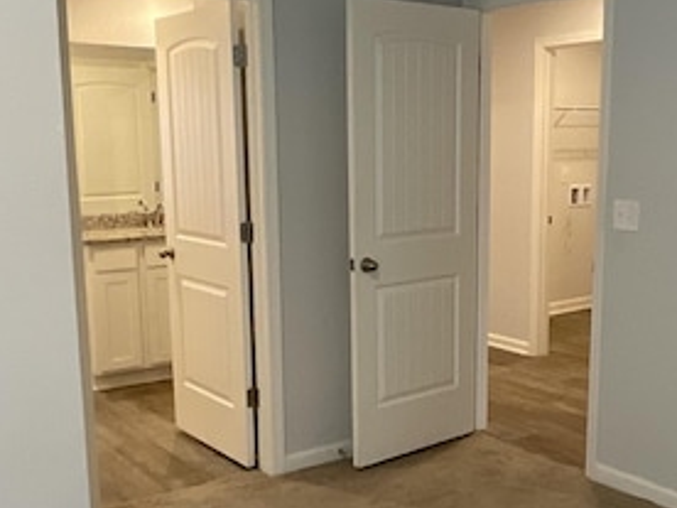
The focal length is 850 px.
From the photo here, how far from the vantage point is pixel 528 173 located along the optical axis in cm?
569

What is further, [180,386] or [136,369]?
[136,369]

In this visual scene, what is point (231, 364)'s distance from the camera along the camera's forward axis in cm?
372

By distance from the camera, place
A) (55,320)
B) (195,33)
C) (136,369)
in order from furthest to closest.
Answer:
(136,369) → (195,33) → (55,320)

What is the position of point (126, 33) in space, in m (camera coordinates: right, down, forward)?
(-1.22, -1.27, 5.05)

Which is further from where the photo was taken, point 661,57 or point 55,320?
point 661,57

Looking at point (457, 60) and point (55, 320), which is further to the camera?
point (457, 60)

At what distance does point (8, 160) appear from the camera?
7.42 feet

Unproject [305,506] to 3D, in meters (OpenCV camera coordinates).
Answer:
(-0.13, 1.00, 3.32)

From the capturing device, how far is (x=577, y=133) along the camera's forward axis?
649 cm

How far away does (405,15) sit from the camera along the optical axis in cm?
357

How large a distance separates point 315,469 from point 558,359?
8.20 ft

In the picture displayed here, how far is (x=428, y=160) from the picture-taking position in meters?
3.74

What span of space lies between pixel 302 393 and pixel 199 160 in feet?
3.65

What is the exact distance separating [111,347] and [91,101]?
1.44 metres

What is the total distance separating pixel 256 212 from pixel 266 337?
523 mm

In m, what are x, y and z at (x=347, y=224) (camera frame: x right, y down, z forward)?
(0.04, -0.12, 3.73)

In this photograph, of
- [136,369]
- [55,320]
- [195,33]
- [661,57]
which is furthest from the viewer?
[136,369]

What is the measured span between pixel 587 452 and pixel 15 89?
2646mm

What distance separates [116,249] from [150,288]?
321 millimetres

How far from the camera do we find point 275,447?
11.9ft

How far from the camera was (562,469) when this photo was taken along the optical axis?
365 centimetres

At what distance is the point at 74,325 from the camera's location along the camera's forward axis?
7.82 feet
